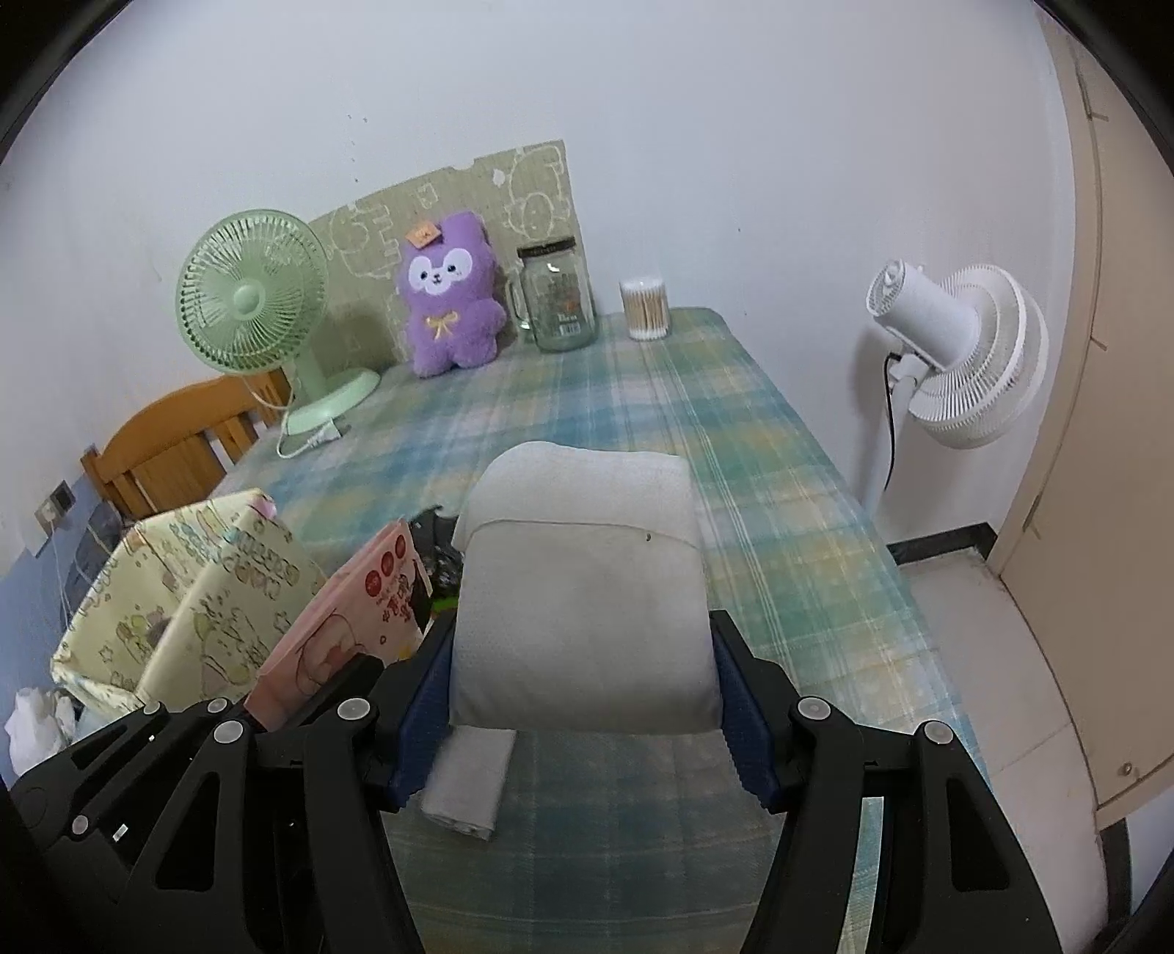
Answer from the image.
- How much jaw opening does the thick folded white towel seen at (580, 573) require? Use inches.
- Close to 2.5 inches.
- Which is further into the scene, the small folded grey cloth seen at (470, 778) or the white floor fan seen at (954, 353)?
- The white floor fan, by depth.
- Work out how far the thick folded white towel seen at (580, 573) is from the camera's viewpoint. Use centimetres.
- Estimated at 11.3 centimetres.
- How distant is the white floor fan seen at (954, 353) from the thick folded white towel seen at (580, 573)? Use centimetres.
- 62.3 centimetres
